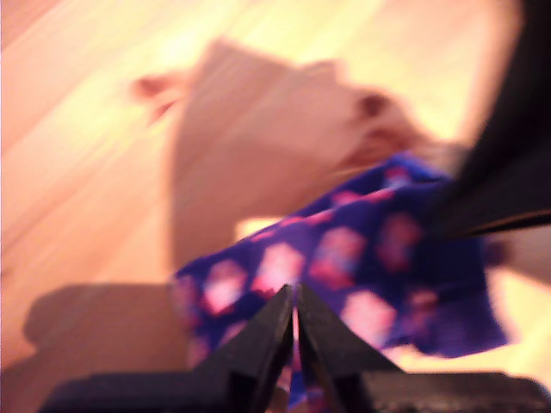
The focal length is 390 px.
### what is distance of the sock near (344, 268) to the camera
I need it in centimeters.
16.3 centimeters

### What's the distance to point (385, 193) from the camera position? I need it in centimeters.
16.9 centimeters

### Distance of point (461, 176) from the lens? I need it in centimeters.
10.7 centimeters

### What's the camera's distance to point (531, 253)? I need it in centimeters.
22.4 centimeters

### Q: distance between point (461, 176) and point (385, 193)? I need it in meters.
0.063 meters

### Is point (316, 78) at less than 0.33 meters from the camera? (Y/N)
Y

